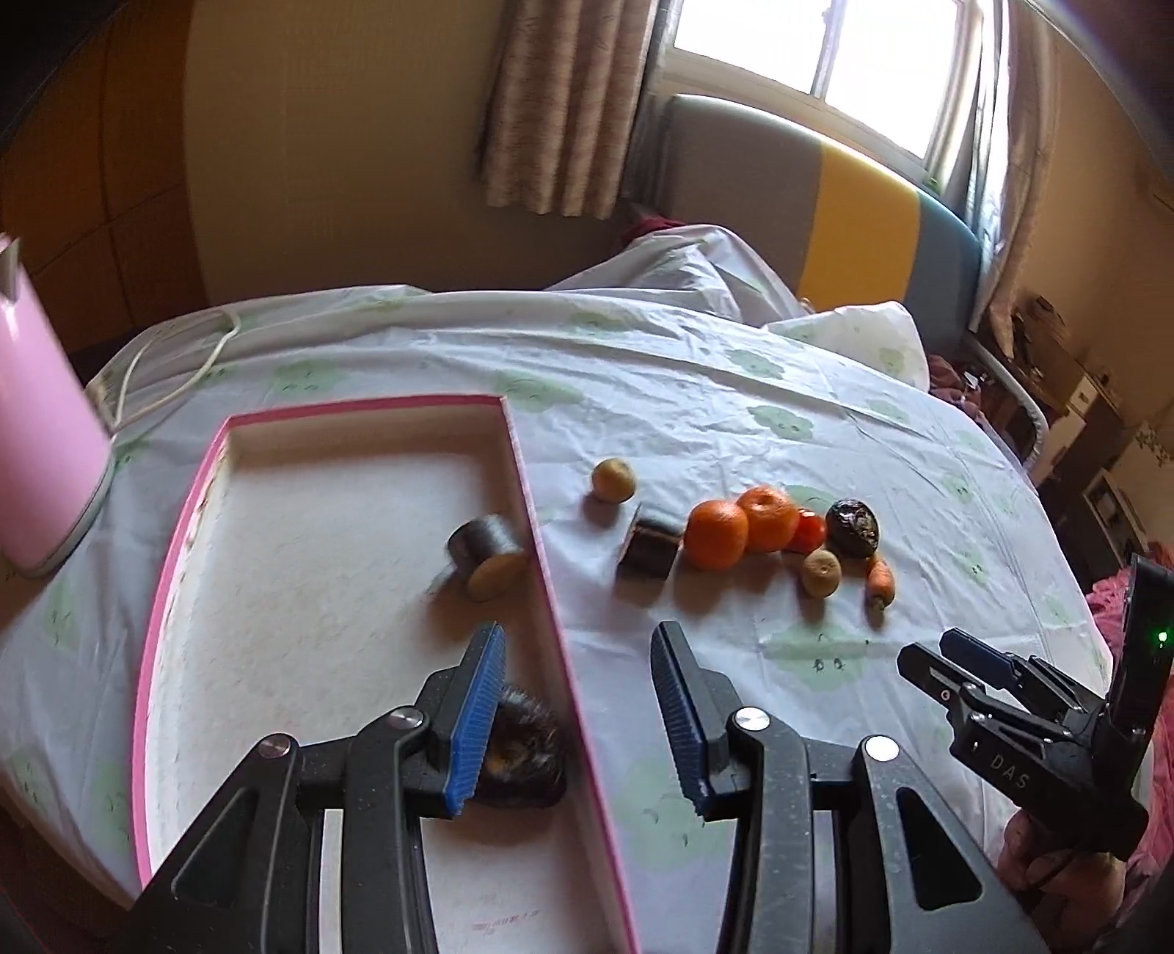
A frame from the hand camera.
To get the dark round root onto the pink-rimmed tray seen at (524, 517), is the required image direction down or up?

up

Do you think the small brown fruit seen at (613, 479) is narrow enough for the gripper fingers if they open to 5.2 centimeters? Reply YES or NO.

YES

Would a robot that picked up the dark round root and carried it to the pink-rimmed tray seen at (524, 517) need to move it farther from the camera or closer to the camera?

farther

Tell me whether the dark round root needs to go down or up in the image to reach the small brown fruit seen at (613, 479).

up

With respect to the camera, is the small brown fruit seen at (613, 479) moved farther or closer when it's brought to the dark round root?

closer

